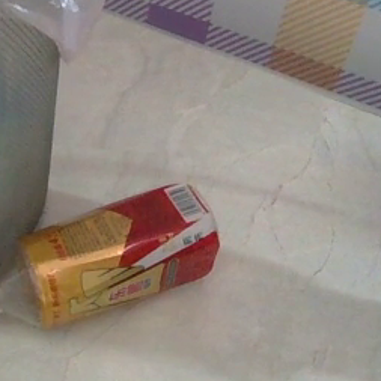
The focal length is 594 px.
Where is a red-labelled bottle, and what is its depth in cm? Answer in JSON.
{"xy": [113, 259], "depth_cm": 40.0}
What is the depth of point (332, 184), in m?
0.553
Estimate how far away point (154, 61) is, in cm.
68.1
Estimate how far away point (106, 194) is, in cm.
52.3
